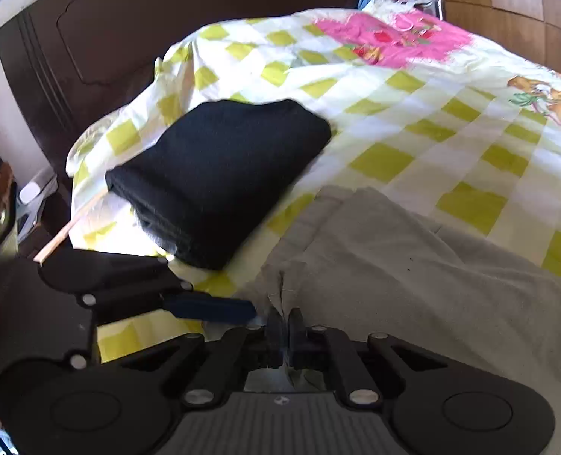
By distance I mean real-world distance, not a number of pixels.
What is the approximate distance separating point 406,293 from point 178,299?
128mm

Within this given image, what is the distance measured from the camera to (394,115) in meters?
0.361

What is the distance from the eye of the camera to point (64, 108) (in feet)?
1.759

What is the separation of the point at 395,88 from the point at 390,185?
27.4 centimetres

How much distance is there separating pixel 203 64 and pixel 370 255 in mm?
569

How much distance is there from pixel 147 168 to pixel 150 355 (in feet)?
0.940

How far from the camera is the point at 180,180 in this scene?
0.285m

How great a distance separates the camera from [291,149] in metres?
0.307

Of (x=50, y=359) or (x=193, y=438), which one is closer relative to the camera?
(x=193, y=438)

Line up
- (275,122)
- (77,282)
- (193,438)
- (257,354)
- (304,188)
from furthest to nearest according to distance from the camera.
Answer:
(275,122), (304,188), (77,282), (257,354), (193,438)

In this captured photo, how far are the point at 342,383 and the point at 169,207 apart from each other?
9.04 inches

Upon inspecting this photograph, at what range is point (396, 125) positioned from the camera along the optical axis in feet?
1.111

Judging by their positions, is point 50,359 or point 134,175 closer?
point 50,359

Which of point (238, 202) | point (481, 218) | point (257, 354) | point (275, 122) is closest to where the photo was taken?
point (257, 354)

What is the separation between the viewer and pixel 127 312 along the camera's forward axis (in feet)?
0.433

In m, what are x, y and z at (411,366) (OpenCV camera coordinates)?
(0.039, 0.041, 0.069)

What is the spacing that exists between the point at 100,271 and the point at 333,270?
137 millimetres

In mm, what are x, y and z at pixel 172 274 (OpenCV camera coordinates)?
(-69, 29, 168)

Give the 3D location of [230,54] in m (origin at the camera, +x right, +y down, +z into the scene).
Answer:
(-0.107, -0.379, 0.518)

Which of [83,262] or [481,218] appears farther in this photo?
[481,218]

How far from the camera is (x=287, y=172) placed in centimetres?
29.7

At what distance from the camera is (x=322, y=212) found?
0.199 meters

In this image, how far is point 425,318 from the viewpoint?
12.5 cm
